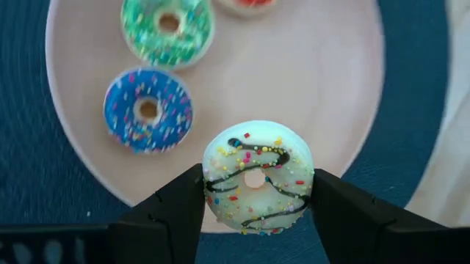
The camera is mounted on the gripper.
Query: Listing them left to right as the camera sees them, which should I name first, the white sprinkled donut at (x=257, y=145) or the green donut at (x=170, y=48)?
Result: The green donut.
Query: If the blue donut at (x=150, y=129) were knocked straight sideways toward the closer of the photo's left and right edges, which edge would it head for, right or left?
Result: Left.
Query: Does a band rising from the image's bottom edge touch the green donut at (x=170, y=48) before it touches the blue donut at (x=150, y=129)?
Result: No.
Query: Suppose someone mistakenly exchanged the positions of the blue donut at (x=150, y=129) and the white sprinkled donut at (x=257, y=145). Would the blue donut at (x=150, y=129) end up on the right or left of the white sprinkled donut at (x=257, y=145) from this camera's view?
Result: Right.
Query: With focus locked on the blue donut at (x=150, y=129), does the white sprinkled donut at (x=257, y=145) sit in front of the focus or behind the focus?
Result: In front of the focus.
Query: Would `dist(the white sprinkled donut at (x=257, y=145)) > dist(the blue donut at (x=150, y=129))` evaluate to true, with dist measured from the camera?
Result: No.
